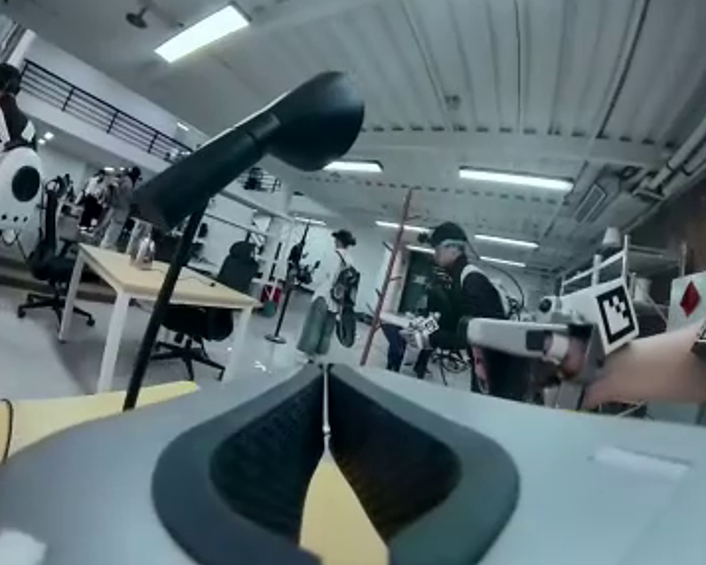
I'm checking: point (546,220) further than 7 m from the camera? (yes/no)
no
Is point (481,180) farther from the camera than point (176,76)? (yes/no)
yes
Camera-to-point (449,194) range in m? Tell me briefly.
Roughly 4.8 m.
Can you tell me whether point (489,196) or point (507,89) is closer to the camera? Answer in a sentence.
Point (507,89) is in front.
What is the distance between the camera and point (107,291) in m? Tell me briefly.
2.8 m from the camera.
